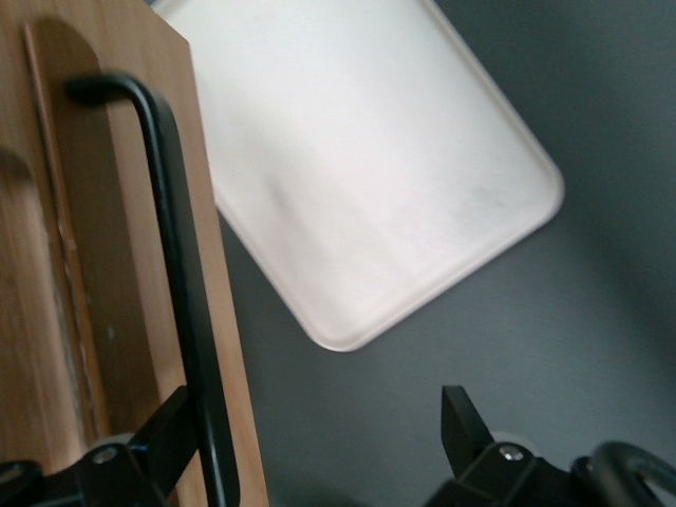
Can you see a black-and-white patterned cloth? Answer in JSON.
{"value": false}
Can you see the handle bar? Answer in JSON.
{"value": true}
